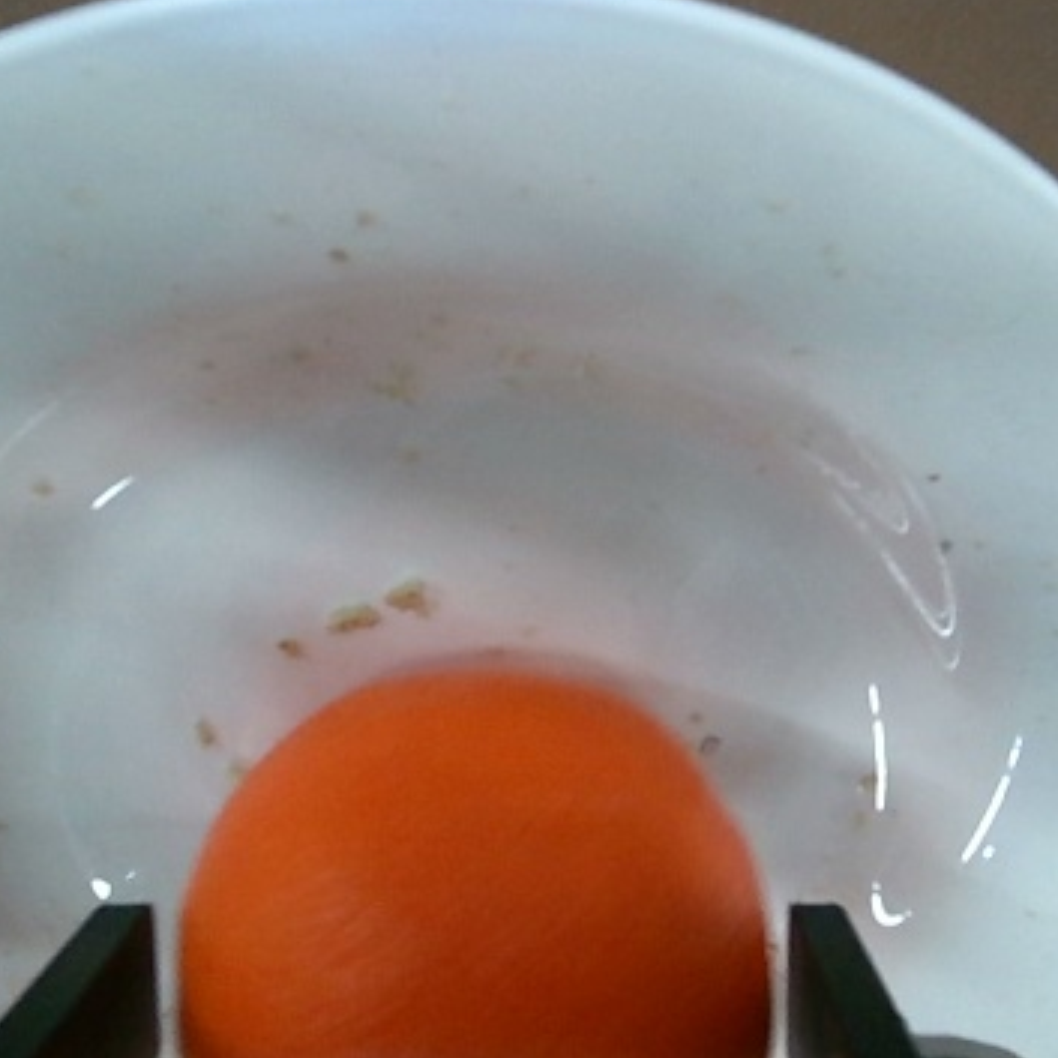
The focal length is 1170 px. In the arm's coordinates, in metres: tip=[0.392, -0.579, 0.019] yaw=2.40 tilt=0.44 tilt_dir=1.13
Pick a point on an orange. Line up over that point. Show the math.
Orange: at (472, 972)
Where the gripper would land: (460, 822)
Gap right in the image: about -0.002 m
Gap up in the image: about 0.036 m (as if seen from straight overhead; perspective puts the point's pixel below the landing spot)
Image right, in the arm's axes = (cos(yaw), sin(yaw)) = (cos(2.40), sin(2.40)) = (-0.737, 0.675)
Image up, in the arm's axes = (-sin(yaw), cos(yaw)) = (-0.675, -0.737)
Move = gap right * image right + gap up * image up = -0.002 * (-0.737, 0.675) + 0.036 * (-0.675, -0.737) = (-0.023, -0.028) m
Goal = tip + move = (0.392, -0.579) + (-0.023, -0.028) = (0.369, -0.607) m
Length of the move = sqrt((-0.023)^2 + (-0.028)^2) = 0.036 m
Lined up before moving (within 0.02 m)? 0.036 >= 0.02, so no
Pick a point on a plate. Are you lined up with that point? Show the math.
Plate: at (214, 352)
Where the gripper would land: (460, 822)
Gap right in the image: about -0.025 m
Gap up in the image: about 0.085 m
Image right, in the arm's axes = (cos(yaw), sin(yaw)) = (cos(2.40), sin(2.40)) = (-0.737, 0.675)
Image up, in the arm's axes = (-sin(yaw), cos(yaw)) = (-0.675, -0.737)
Move = gap right * image right + gap up * image up = -0.025 * (-0.737, 0.675) + 0.085 * (-0.675, -0.737) = (-0.039, -0.080) m
Goal = tip + move = (0.392, -0.579) + (-0.039, -0.080) = (0.353, -0.659) m
Length of the move = sqrt((-0.039)^2 + (-0.080)^2) = 0.089 m
Lined up (within 0.02 m)? 0.089 >= 0.02, so no
